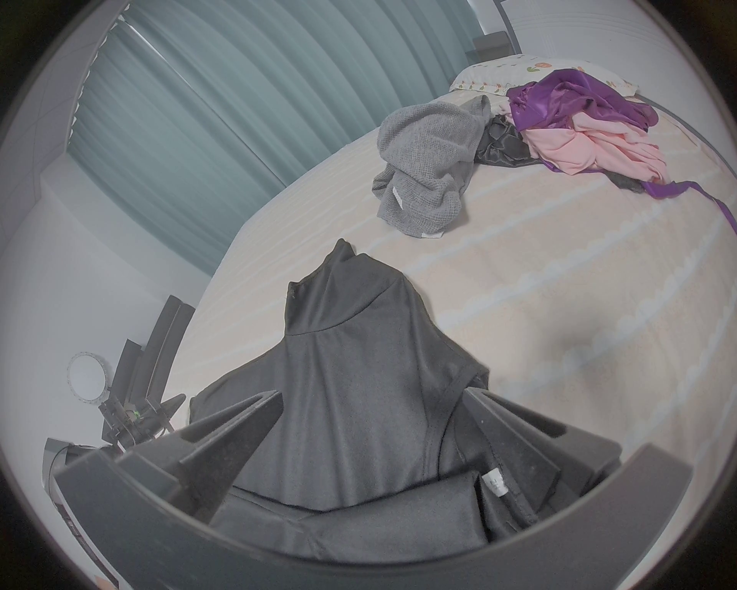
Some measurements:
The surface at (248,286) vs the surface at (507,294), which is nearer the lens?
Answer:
the surface at (507,294)
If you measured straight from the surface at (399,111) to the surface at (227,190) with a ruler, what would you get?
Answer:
1.723 metres
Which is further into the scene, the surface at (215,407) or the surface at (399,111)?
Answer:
the surface at (215,407)
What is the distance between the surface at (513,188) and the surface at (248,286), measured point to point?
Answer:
0.594 metres
